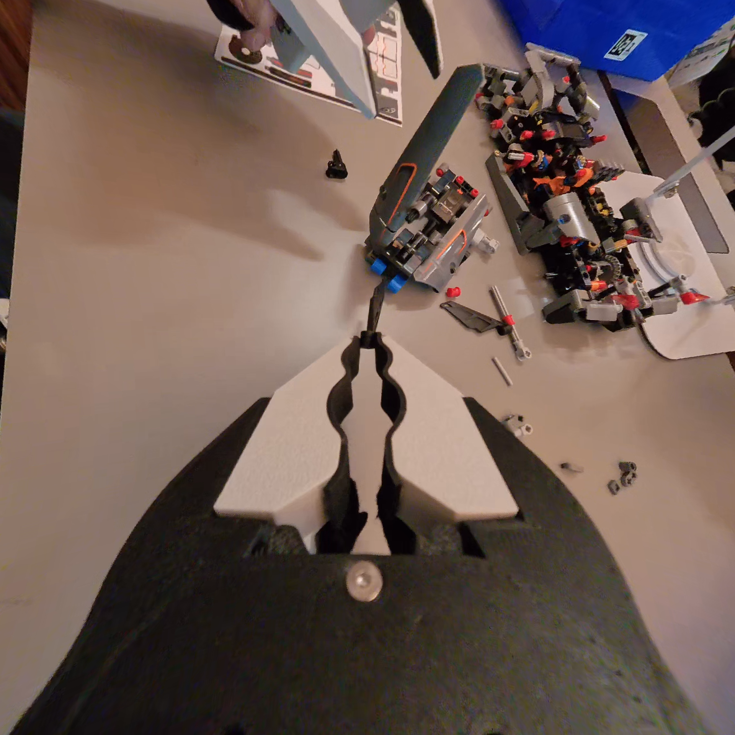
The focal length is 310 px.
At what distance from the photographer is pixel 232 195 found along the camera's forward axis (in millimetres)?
203

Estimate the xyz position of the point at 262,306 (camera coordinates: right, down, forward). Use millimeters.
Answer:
(-64, -37, 188)

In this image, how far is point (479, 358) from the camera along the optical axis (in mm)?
228

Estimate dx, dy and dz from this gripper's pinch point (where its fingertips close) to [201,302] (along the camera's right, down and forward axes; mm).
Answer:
(-96, -22, 25)

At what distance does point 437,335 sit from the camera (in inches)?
8.76

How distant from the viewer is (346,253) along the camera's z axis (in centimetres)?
21.7

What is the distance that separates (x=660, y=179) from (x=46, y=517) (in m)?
0.63

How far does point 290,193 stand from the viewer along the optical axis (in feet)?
0.71

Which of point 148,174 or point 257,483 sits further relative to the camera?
point 148,174

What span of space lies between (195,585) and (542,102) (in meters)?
0.37

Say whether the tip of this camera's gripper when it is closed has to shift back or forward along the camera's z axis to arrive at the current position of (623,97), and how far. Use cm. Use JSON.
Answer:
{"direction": "forward", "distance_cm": 27.0}

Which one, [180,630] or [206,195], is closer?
[180,630]

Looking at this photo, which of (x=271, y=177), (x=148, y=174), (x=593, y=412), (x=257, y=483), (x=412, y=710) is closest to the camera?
(x=412, y=710)

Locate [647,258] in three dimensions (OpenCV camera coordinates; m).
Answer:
(0.290, -0.113, 0.319)

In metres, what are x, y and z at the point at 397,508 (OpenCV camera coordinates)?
(0.007, 0.034, 0.075)

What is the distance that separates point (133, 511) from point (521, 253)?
0.32 m

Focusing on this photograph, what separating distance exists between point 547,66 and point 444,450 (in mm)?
410

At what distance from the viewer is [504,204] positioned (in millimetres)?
279

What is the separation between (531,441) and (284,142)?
283mm

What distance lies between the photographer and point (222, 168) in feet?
0.67

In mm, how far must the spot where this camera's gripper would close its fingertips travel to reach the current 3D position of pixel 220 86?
226

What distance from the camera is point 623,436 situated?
25.1 centimetres

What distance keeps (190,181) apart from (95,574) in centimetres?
21.7

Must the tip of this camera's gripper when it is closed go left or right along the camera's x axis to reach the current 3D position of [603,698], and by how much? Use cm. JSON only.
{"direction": "right", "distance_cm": 2.9}

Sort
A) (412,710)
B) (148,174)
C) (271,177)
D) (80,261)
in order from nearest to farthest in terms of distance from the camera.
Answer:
(412,710), (80,261), (148,174), (271,177)

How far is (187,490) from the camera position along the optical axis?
2.64 inches

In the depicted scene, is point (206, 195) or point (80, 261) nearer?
point (80, 261)
